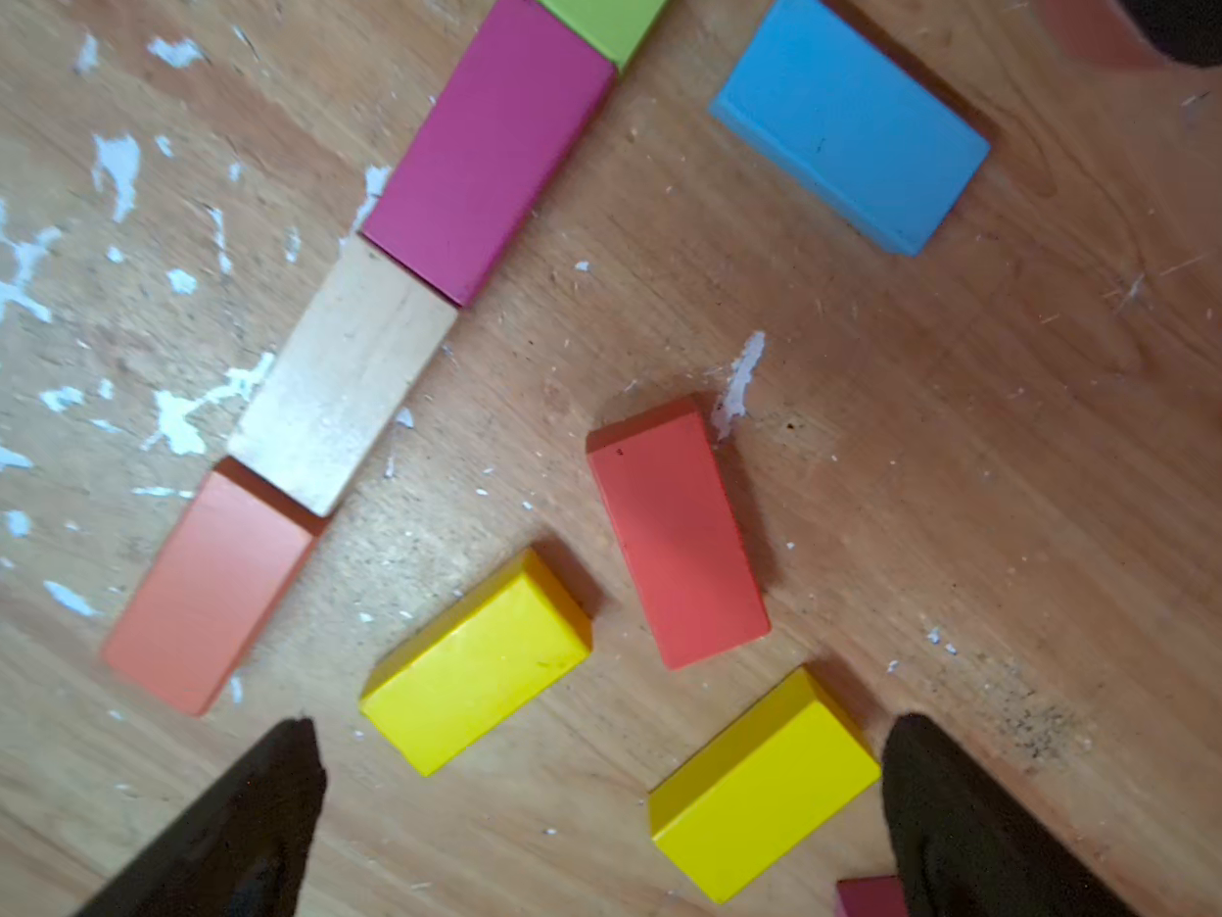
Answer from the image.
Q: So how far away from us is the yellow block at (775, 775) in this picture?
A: 18.2 cm.
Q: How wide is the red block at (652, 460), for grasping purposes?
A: 2.9 cm.
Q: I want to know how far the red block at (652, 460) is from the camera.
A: 16.3 cm.
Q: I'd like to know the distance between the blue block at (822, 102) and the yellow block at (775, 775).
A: 16.4 cm.
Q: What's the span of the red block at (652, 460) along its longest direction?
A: 6.3 cm.
